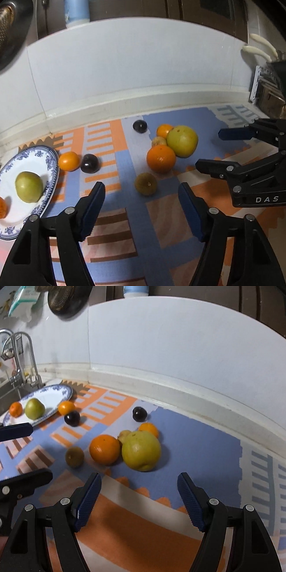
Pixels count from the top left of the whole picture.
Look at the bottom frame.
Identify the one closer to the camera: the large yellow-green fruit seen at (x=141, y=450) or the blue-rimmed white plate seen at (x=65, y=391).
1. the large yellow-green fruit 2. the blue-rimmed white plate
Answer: 1
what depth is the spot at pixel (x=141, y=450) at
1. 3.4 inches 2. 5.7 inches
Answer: 2
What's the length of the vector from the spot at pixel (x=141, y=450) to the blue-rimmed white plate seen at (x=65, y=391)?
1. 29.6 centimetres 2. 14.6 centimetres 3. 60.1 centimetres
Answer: 1
